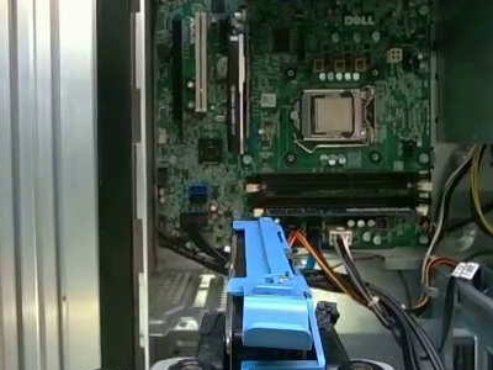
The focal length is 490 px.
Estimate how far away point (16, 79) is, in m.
0.452
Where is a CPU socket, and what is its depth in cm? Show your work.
Position in the image: (334, 116)
Endpoints: (298, 119), (374, 117)
Size in the image = sqrt((374 - 298)**2 + (119 - 117)**2) = 76 px
True size ~ 6.6 cm
Distance = focal length * true size / size in the image = 490 * 6.6 / 76 = 42.6 cm
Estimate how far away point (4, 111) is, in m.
0.453
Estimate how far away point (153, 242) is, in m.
0.422
